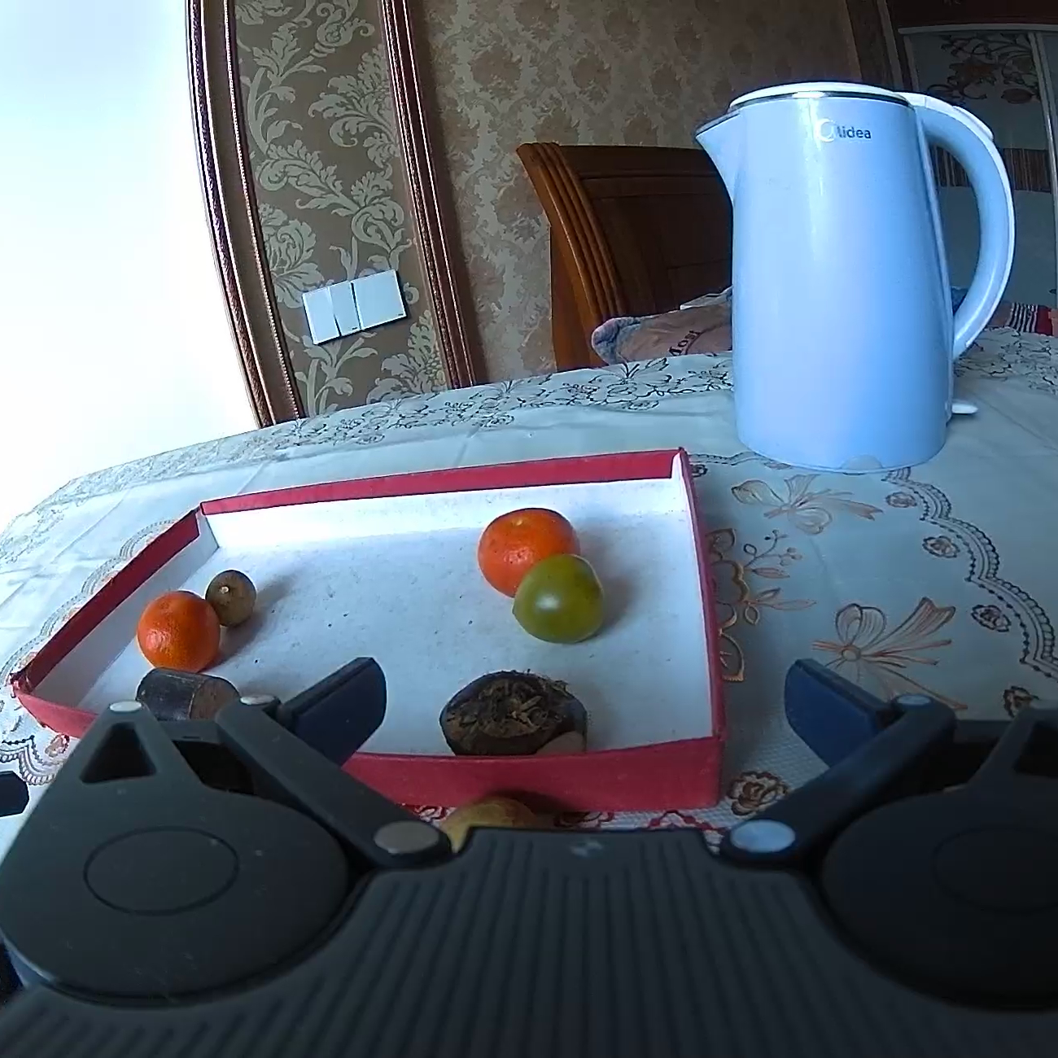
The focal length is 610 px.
Question: If someone viewed this photo upside down, would the small brown fruit at (x=231, y=596) look lower than the light blue kettle at (x=848, y=286) to them?
Options: yes | no
Answer: no

Question: Turn the image upside down: which of the light blue kettle at (x=848, y=286) or the small brown fruit at (x=231, y=596) would now appear lower?
Options: the small brown fruit | the light blue kettle
Answer: the light blue kettle

Question: Turn the photo upside down with a half-turn. Is the green fruit at (x=559, y=599) then to the right or left of the small brown fruit at (x=231, y=596)?
Options: left | right
Answer: left

Question: If a card slides sideways across the lens and the light blue kettle at (x=848, y=286) is still visible after the green fruit at (x=559, y=599) is hidden, which side did the card come from, left or right?
Options: right | left
Answer: left

Question: Reading this photo right to left, which comes first, the small brown fruit at (x=231, y=596) or the light blue kettle at (x=848, y=286)?
Options: the light blue kettle | the small brown fruit
Answer: the light blue kettle

